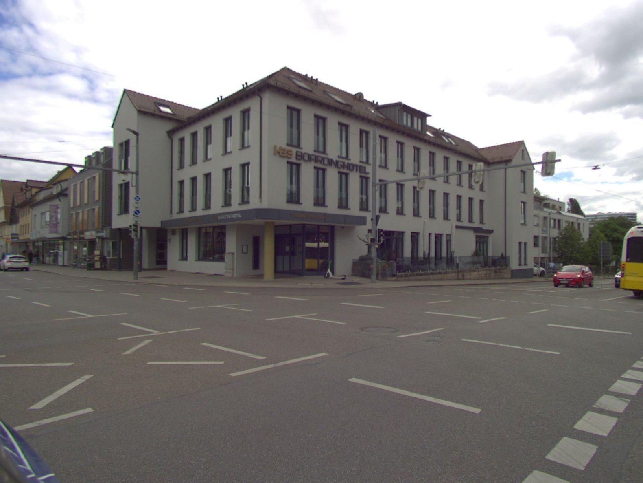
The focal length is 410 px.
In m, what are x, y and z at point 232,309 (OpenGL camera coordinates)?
(-2.54, -1.90, -11.78)

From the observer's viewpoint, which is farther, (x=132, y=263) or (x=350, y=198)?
(x=132, y=263)

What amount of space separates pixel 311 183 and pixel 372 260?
6.19 meters

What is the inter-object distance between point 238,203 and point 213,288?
19.5ft

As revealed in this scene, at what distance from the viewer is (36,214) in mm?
56992

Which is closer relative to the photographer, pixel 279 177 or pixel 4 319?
pixel 4 319

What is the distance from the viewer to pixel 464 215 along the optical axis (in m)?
37.8

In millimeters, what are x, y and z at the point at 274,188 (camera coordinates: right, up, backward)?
(-2639, 2879, -22797)

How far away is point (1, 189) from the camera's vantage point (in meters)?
81.7

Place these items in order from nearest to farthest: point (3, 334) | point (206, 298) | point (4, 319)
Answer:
1. point (3, 334)
2. point (4, 319)
3. point (206, 298)

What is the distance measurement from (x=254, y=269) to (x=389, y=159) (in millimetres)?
12808

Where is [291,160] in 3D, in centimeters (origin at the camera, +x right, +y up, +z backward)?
(-171, 455, -2351)

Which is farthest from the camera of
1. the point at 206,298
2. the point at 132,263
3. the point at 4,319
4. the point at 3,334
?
the point at 132,263

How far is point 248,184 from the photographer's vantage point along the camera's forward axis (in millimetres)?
24312

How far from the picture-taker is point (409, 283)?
27.7 m

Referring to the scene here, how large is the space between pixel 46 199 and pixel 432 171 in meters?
51.1

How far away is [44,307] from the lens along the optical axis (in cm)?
1211

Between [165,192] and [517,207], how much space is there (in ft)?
108

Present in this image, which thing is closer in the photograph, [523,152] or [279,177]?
[279,177]

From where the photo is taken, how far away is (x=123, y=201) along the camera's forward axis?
106 ft

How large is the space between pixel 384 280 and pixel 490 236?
1798cm

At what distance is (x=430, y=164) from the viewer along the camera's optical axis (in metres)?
34.4

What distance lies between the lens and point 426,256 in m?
31.0
